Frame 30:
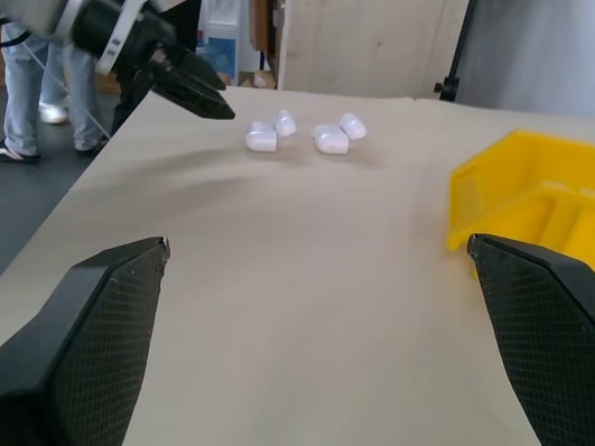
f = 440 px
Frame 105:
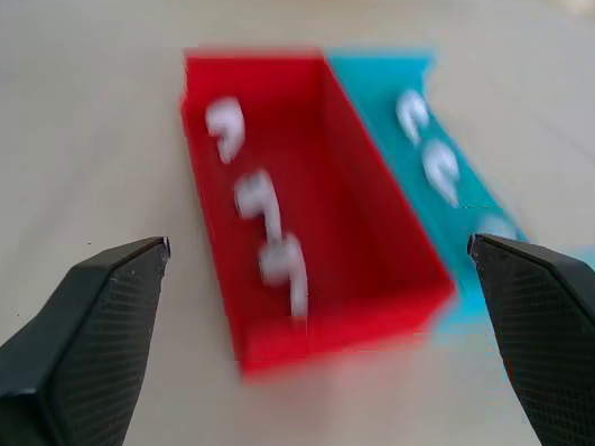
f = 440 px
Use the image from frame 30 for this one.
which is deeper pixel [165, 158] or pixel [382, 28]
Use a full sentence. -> Comparing pixel [382, 28] and pixel [165, 158], the more distant object is pixel [382, 28].
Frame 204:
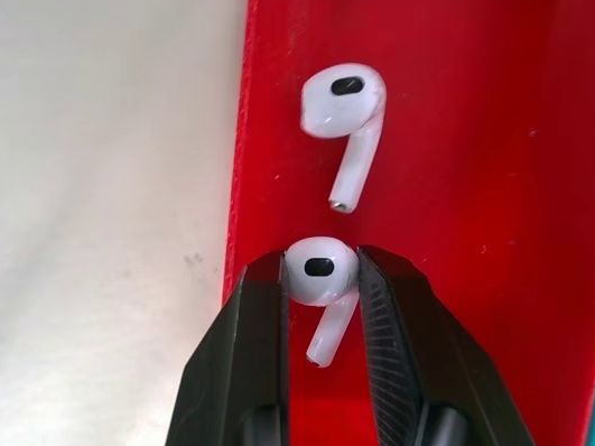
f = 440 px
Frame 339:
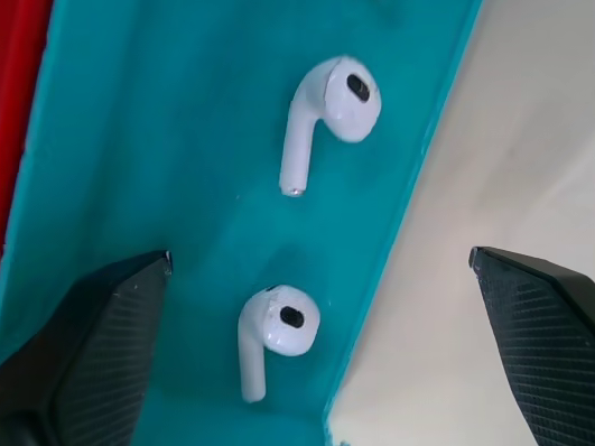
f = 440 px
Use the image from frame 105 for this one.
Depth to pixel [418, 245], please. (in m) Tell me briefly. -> The depth at pixel [418, 245] is 0.179 m.
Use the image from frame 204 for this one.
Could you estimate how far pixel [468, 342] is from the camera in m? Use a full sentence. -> Relative to the camera, pixel [468, 342] sits at a depth of 0.066 m.
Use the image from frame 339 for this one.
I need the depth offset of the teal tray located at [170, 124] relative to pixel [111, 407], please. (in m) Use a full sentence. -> The depth of the teal tray located at [170, 124] exceeds that of pixel [111, 407] by 0.036 m.
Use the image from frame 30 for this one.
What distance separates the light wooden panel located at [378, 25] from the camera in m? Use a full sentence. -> Along the camera's viewing axis, the light wooden panel located at [378, 25] is 1.008 m out.
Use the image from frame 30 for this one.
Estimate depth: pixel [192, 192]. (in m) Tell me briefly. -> The image puts pixel [192, 192] at a depth of 0.362 m.
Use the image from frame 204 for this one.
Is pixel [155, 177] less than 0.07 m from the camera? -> no
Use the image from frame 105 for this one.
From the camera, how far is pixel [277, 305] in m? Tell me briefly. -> The z-distance from the camera to pixel [277, 305] is 0.185 m.
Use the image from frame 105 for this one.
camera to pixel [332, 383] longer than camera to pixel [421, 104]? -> no
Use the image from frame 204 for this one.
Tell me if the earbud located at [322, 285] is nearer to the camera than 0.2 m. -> yes
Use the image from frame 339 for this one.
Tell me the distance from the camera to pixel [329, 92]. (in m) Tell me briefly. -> Along the camera's viewing axis, pixel [329, 92] is 0.095 m out.
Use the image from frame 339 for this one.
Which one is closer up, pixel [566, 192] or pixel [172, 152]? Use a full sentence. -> Between pixel [566, 192] and pixel [172, 152], the one more in the foreground is pixel [172, 152].
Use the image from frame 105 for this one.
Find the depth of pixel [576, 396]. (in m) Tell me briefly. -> The range from the camera to pixel [576, 396] is 0.065 m.
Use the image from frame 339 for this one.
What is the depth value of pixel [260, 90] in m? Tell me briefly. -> The camera sees pixel [260, 90] at a depth of 0.106 m.
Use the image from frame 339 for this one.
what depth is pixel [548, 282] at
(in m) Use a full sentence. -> From the look of it, pixel [548, 282] is 0.074 m from the camera.
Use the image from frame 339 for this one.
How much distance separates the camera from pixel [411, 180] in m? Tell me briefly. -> Pixel [411, 180] appears at a camera distance of 0.122 m.
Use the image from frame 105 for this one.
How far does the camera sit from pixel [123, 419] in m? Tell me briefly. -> Looking through the camera, pixel [123, 419] is about 0.076 m away.
